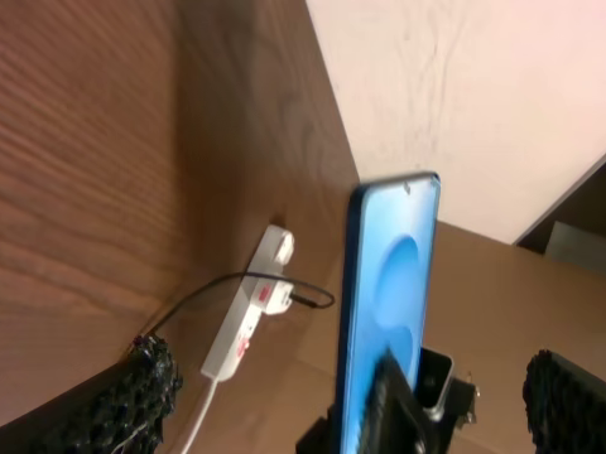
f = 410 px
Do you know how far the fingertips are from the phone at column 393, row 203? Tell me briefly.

Looks like 91 millimetres.

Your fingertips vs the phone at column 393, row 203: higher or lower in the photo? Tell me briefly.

The fingertips are lower in the photo.

